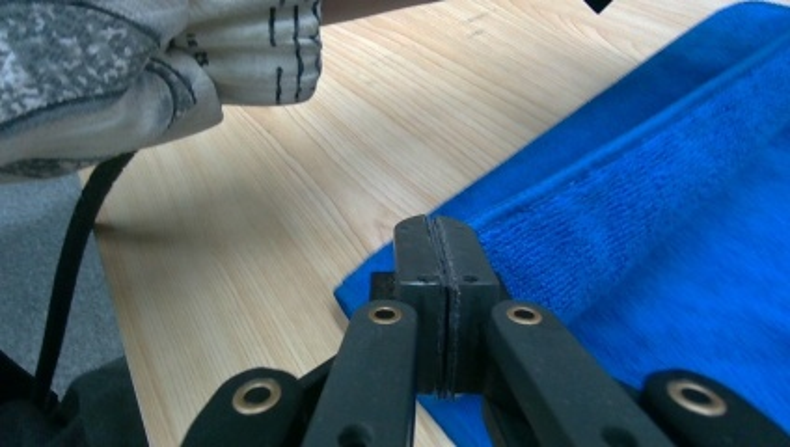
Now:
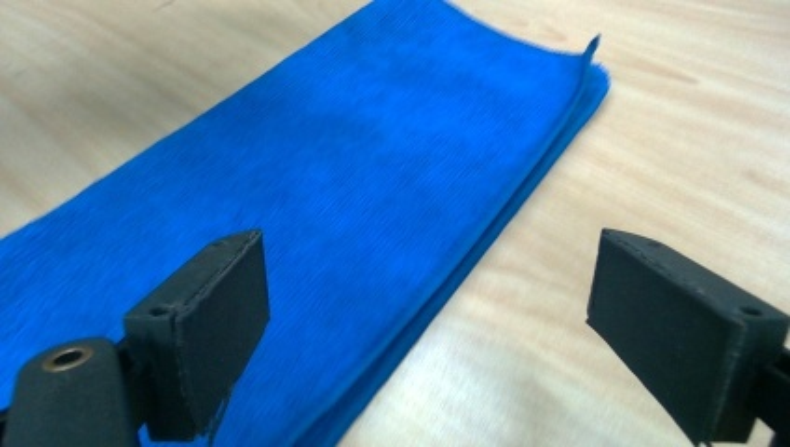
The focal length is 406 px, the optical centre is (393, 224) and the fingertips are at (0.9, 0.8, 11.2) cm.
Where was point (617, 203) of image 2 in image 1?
out of view
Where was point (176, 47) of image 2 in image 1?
[502, 73]
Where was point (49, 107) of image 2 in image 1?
[405, 115]
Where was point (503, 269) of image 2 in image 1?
out of view
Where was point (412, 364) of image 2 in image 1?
out of view
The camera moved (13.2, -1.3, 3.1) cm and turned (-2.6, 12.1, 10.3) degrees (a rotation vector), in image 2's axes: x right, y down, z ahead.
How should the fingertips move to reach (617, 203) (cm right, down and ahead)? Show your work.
In image 1: out of view, so can't triangulate
Estimated depth ≈ 16.7 cm
Right of the camera = (x − centre x) × depth ÷ focal length = (617 − 393) × 16.7 ÷ 406 = 9.2 cm
Down from the camera = (y − centre y) × depth ÷ focal length = (203 − 224) × 16.7 ÷ 406 = -0.9 cm
Offset = (right, down, depth) − fingertips = (9.2, -0.9, 16.7) − (0.9, 0.8, 11.2) = (8.3, -1.7, 5.5) cm
Would the fingertips close on that exact spot? no
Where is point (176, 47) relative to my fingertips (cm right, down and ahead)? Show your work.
In image 1: (502, 73)
Lens distortion: small
Corrected for the turn = (502, 73) rotated by (2.6, -12.1, -10.3) degrees = (386, 47)
Shift in x = 386 − 176 = 210 px
Pixels from centre = 386 − 393 = -7 px
Depth = (focal length × move right − pixels from centre × move ahead) ÷ shift = (406 × 13.2 − (-7) × 3.1) ÷ 210 = (5359.2 − (-21.7)) ÷ 210 = 5380.9 ÷ 210 = 25.6 cm
Right of the camera ≈ -13.8 cm
Down from the camera ≈ -11.3 cm
Offset = (right, down, depth) − fingertips = (-13.8, -11.3, 25.6) − (0.9, 0.8, 11.2) = (-14.7, -12.1, 14.4) cm
Would the fingertips close on that exact spot? no
